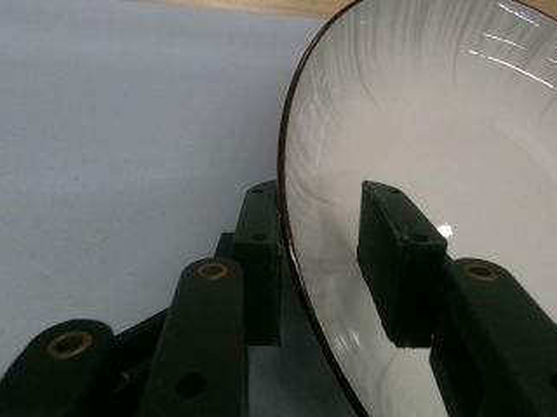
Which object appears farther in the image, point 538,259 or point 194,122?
point 538,259

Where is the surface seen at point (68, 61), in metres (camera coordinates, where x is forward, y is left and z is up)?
(0.117, 0.065, 0.046)

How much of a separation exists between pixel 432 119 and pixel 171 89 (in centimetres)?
10.6

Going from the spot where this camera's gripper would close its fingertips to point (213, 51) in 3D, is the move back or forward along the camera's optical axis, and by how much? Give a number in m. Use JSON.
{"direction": "forward", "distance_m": 0.022}

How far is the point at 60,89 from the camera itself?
0.113 meters

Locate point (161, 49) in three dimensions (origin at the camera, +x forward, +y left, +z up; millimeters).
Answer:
(128, 40, 54)

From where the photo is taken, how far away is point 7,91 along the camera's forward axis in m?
0.108

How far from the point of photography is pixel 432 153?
15.0 cm

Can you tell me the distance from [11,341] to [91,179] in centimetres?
4.4

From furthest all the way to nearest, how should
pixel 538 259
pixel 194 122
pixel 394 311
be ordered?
pixel 538 259
pixel 194 122
pixel 394 311

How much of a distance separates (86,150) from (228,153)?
0.136ft

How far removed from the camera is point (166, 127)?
0.118m

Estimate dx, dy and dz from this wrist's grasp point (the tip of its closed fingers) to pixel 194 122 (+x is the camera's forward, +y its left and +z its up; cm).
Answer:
(1.0, 3.9, 3.4)

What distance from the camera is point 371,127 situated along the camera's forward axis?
0.458 feet

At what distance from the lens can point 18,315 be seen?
9.0cm

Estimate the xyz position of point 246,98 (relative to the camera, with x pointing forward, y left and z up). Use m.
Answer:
(0.132, 0.011, 0.039)

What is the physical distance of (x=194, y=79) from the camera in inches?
5.04

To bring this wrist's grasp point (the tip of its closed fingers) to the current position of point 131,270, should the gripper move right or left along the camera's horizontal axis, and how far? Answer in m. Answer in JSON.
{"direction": "left", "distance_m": 0.051}

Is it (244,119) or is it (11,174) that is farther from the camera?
(244,119)

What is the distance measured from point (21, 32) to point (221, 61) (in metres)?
0.062

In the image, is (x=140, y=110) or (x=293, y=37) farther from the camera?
(x=293, y=37)

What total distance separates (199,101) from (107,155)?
0.114 feet

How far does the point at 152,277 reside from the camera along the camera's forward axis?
0.333ft

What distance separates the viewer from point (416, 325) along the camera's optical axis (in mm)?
77

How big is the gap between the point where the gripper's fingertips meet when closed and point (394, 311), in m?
0.040

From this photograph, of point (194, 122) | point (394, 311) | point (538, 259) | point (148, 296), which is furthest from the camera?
point (538, 259)
